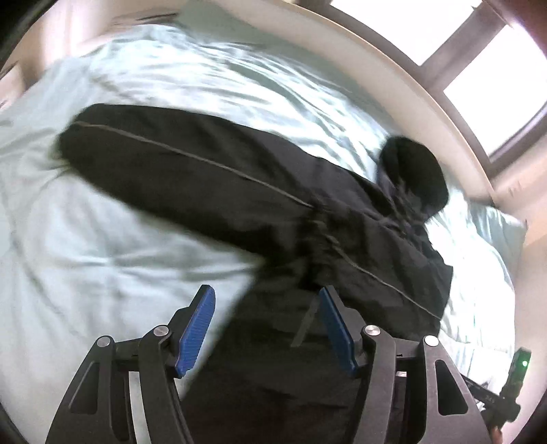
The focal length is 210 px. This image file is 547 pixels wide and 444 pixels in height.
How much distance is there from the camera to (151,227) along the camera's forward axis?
0.217 m

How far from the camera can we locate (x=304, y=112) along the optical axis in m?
0.419

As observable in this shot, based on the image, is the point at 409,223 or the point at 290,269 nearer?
the point at 290,269

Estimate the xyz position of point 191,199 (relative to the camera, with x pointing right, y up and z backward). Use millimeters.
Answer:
(-90, 37, -233)

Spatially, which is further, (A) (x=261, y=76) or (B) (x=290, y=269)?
(A) (x=261, y=76)

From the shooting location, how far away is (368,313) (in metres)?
0.277

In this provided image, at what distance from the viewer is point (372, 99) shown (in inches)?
23.01

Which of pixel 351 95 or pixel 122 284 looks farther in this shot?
pixel 351 95

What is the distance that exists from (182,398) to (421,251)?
53.3cm

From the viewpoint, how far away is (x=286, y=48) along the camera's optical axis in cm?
51.4

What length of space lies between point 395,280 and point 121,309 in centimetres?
40.8

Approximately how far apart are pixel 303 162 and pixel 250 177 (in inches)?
4.55

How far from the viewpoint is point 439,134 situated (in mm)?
576

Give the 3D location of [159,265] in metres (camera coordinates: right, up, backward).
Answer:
(-0.120, -0.037, -0.208)

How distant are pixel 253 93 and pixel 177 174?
273 millimetres

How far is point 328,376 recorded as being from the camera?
222 mm

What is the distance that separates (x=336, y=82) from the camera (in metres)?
0.541

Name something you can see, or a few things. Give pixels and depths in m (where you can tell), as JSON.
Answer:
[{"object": "pillow", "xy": [492, 221]}, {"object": "bedspread", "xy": [103, 260], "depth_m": 0.182}, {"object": "window", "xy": [496, 57]}]
